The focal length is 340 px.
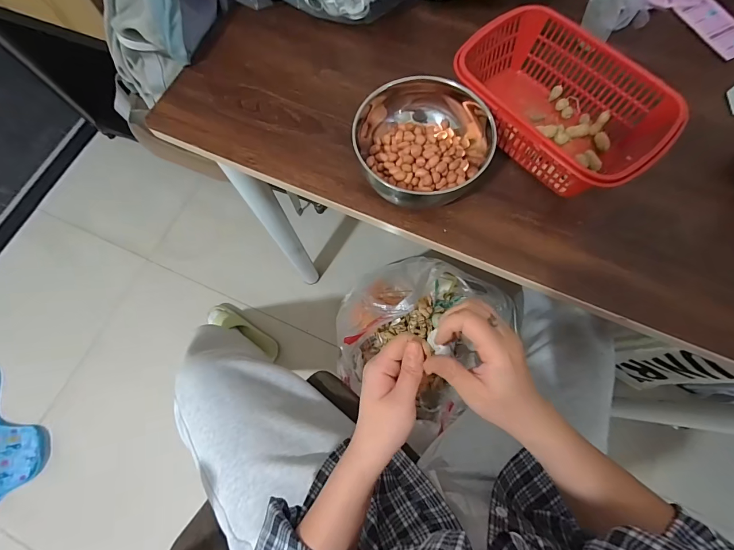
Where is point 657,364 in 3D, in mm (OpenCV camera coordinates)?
(655, 203, 765)

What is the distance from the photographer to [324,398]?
1.829ft

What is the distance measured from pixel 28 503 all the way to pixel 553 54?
4.909 feet

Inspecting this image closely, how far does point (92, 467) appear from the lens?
1023 millimetres

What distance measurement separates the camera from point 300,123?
1.283 feet

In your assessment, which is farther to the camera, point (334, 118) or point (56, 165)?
point (56, 165)

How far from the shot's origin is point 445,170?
332 millimetres

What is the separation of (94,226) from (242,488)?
1256 millimetres

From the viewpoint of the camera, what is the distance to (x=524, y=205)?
1.184ft

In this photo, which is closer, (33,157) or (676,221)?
(676,221)

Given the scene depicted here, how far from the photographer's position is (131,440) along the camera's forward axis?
1.100 meters

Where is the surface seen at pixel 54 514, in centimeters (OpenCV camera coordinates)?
(-87.0, 66.9, 94.7)

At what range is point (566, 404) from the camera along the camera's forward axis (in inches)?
20.34

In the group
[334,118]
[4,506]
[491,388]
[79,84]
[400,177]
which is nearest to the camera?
[491,388]

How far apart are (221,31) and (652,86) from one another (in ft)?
1.599

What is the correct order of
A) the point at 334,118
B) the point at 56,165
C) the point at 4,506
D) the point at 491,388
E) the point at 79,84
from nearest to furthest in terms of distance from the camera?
the point at 491,388 < the point at 334,118 < the point at 4,506 < the point at 79,84 < the point at 56,165

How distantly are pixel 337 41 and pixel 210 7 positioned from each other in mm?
189

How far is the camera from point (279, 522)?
326 mm

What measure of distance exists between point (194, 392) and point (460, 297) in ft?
1.831

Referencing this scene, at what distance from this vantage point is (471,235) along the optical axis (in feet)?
1.147

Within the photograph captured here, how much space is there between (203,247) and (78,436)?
666mm

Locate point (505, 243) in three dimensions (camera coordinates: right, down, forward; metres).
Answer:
(0.142, -0.033, 0.348)

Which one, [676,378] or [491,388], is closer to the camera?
[491,388]
